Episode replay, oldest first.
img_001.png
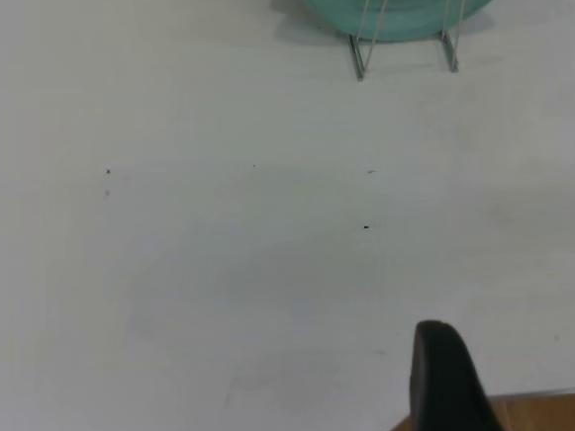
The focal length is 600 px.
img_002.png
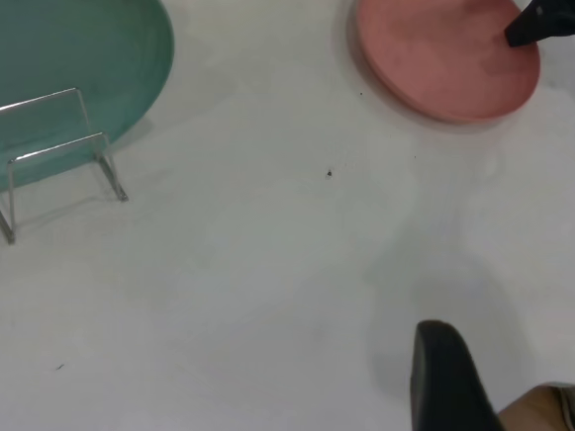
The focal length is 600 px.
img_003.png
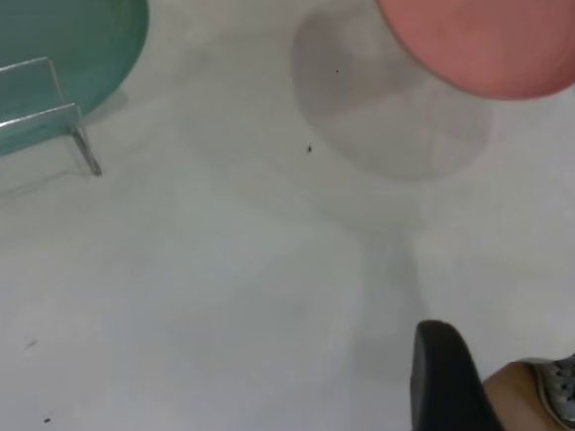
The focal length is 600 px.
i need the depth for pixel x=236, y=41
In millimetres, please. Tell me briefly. About 548 millimetres.
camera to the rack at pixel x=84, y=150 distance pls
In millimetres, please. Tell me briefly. Roughly 467 millimetres from the viewpoint.
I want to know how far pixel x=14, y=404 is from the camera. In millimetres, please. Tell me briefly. It's about 389 millimetres away.
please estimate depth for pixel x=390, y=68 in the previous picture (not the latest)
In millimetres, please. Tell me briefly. Around 598 millimetres.
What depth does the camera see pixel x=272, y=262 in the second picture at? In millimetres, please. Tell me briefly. Close to 485 millimetres.
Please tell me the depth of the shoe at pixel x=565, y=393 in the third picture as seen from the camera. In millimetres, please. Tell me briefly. Close to 1490 millimetres.
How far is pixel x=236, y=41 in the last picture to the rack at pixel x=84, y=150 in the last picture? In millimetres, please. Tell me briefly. Around 172 millimetres, point to point.
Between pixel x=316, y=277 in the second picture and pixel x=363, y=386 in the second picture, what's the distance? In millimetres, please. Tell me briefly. About 92 millimetres apart.
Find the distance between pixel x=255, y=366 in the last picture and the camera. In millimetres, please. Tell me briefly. 443 millimetres.
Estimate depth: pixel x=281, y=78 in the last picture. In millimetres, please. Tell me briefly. The depth is 547 millimetres.
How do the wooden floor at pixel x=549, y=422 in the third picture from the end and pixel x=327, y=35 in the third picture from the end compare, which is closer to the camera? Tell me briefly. I'd say the wooden floor at pixel x=549, y=422 in the third picture from the end.
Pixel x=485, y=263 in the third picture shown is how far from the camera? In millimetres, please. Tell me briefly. I'd say 538 millimetres.
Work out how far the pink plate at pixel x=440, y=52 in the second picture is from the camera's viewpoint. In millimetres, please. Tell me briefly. That's 627 millimetres.
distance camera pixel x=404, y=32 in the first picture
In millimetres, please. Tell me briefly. The camera is 549 millimetres from pixel x=404, y=32 in the first picture.
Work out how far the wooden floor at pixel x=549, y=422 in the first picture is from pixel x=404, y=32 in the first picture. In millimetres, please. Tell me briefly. 345 millimetres or so.
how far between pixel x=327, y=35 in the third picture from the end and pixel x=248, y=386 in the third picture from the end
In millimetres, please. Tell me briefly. ~327 millimetres
